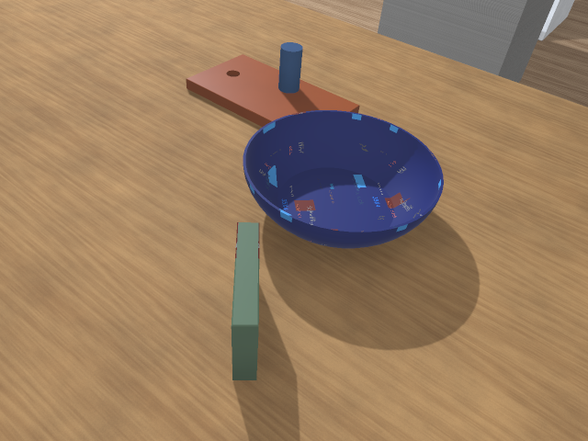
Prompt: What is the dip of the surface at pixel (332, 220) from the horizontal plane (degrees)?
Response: 0

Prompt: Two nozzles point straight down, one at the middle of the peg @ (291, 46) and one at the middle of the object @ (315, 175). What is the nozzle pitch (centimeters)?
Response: 20

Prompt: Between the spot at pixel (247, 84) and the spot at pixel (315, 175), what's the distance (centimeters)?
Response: 18

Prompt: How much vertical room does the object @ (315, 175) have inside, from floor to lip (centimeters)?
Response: 5

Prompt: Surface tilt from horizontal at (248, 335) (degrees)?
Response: 90

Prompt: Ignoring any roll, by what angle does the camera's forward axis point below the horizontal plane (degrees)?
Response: 43

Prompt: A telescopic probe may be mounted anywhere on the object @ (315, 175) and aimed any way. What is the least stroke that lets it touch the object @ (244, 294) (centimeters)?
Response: 3

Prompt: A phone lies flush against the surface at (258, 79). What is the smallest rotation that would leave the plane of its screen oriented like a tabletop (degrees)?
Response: 0

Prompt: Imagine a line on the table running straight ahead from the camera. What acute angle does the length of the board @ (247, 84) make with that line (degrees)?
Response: 56

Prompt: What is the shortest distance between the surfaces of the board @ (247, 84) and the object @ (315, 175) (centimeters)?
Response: 2

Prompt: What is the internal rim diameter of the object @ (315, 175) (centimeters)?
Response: 17

